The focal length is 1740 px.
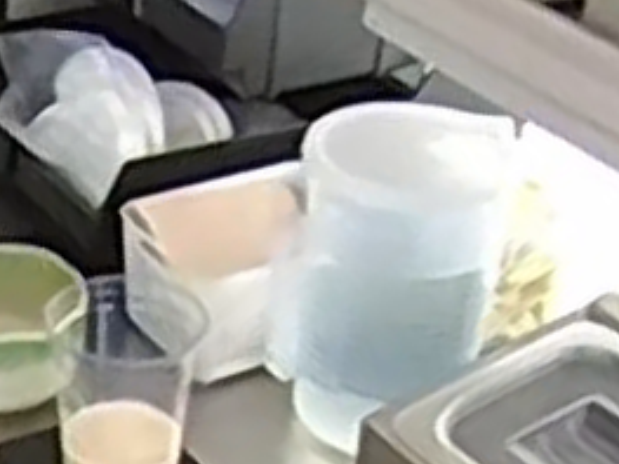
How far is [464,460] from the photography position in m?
0.97

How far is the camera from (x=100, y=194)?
1.20 m

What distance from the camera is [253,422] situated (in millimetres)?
1142

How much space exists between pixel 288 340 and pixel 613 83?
0.33 meters

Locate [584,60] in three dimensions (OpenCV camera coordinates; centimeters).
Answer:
(12.8, -8.0, 83.2)

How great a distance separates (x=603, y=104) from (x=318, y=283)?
0.29 metres

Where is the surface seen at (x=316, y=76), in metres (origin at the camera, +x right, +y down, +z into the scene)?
(0.005, -0.113, 1.273)

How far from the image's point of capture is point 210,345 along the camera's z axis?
1127 millimetres

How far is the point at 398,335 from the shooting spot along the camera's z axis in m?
1.09

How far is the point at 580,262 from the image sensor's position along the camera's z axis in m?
1.23

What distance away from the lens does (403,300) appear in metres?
1.08

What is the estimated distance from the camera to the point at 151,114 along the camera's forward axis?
120.1 centimetres

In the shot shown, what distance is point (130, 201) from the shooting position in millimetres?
1178

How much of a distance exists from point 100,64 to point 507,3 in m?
0.41

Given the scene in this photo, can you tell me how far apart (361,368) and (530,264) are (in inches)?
8.00

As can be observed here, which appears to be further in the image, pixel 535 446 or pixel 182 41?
pixel 182 41

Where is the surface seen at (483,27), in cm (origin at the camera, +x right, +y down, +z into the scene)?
(8.5, -10.1, 87.2)

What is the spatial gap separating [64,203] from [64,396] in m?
0.29

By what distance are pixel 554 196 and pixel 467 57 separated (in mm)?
353
